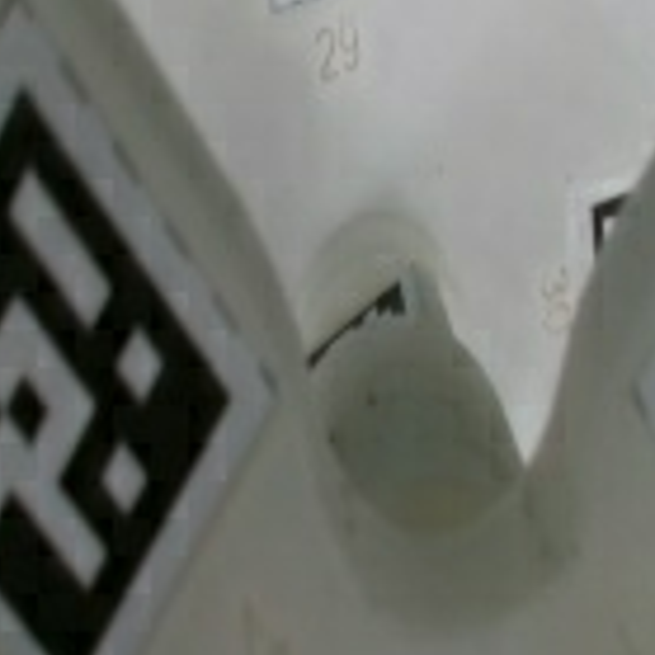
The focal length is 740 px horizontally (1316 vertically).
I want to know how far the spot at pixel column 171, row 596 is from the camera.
about 6.1 cm
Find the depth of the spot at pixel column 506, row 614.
about 6.2 cm
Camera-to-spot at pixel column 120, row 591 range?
about 6.1 cm
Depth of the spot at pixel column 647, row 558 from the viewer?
about 6.0 cm
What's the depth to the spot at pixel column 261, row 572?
about 6.1 cm
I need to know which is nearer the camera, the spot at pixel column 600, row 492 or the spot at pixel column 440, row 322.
the spot at pixel column 600, row 492
